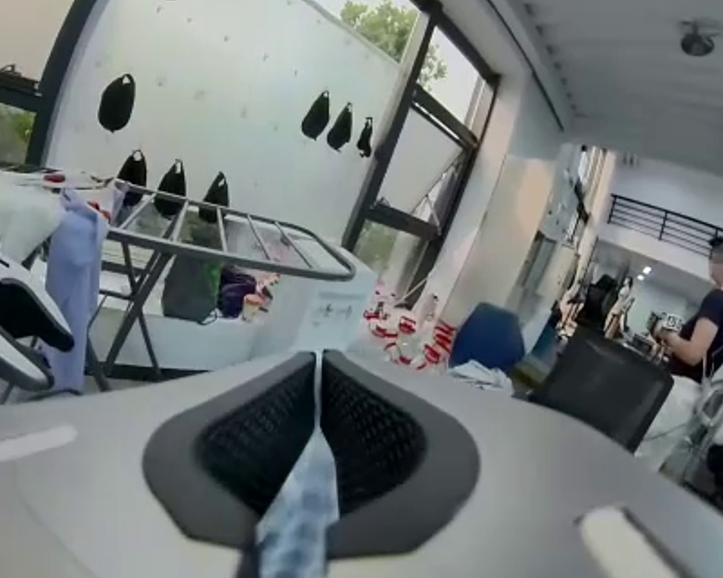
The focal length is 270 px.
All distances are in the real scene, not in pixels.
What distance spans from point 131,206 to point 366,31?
1.597 metres

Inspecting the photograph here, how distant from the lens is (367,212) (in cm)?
165.0

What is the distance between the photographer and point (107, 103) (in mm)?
675

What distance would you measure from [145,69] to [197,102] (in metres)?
0.283

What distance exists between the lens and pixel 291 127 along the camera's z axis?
1.206 meters

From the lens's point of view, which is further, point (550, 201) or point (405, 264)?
point (405, 264)

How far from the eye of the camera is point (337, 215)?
64.56 inches

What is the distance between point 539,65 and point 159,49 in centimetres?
264.4

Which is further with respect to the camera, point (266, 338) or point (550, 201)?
point (550, 201)

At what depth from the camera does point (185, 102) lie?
86.4cm

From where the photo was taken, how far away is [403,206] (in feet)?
6.516

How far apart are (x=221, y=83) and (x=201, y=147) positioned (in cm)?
31.7

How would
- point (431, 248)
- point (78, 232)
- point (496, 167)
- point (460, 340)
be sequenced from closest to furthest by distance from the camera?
1. point (78, 232)
2. point (460, 340)
3. point (496, 167)
4. point (431, 248)

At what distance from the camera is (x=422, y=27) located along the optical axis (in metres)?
1.238

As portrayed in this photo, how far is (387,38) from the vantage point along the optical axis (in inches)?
48.17

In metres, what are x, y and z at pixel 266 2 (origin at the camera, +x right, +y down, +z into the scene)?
(-0.419, -1.330, 0.790)

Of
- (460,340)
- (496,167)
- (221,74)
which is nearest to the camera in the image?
(221,74)

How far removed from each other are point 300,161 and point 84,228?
1195mm

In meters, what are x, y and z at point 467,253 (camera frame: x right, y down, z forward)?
(0.818, -0.248, 2.075)

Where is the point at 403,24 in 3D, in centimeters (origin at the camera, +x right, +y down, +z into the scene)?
(33.3, -162.7, 122.2)

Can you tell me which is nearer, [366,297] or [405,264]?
[366,297]

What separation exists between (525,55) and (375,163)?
1613mm

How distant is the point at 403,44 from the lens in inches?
51.26
